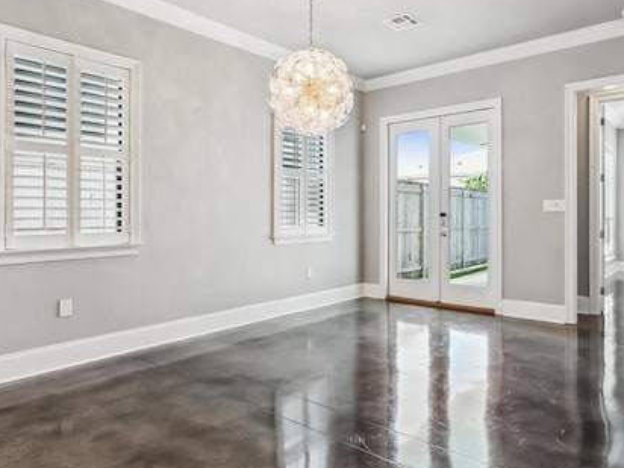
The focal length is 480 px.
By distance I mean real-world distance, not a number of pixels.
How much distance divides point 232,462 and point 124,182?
2.58m

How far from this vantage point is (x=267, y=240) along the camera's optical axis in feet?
17.4

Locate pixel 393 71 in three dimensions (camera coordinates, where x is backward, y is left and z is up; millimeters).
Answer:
(-6057, -1056, 2104)

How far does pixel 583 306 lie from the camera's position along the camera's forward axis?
534 centimetres

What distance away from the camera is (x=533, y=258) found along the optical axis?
5.13 meters

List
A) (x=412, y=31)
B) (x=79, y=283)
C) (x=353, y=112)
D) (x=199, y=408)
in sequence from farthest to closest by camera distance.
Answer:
1. (x=353, y=112)
2. (x=412, y=31)
3. (x=79, y=283)
4. (x=199, y=408)

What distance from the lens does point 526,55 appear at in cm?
502

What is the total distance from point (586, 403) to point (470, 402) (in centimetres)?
70

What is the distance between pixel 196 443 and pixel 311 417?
646 mm

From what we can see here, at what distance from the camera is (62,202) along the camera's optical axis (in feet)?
12.0

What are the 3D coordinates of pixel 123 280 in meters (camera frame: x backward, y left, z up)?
(-4.10, 1.56, -0.38)

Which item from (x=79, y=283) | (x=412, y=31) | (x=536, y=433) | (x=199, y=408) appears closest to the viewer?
(x=536, y=433)

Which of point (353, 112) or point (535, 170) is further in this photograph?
point (353, 112)

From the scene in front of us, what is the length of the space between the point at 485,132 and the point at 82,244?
170 inches

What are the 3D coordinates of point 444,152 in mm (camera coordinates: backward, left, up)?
(-5800, -1643, 1015)

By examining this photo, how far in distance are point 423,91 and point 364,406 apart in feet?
14.0

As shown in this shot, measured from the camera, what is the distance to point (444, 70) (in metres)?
5.66

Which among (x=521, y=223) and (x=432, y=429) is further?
(x=521, y=223)

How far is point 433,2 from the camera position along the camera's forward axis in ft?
13.2

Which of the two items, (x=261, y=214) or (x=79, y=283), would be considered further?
(x=261, y=214)

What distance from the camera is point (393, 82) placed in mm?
6172

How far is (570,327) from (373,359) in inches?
90.4

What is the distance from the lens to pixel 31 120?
348cm
